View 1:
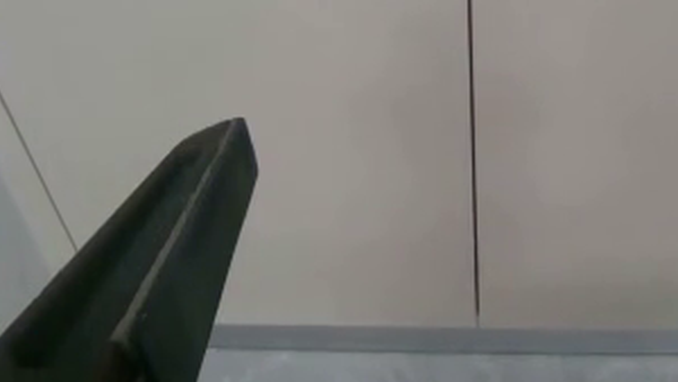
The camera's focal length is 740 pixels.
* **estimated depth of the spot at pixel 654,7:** 516 millimetres
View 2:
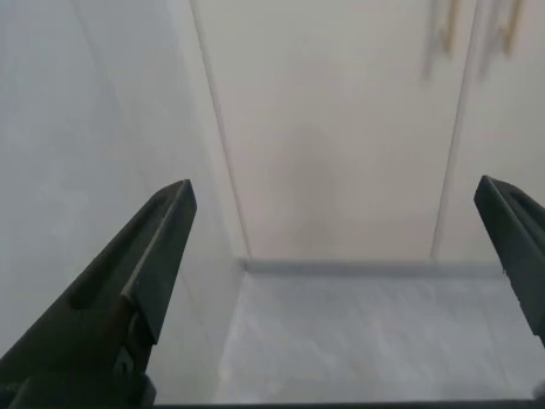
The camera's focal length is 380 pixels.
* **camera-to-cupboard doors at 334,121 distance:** 634 millimetres
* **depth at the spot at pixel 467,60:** 542 millimetres
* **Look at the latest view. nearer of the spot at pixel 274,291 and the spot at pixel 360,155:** the spot at pixel 360,155
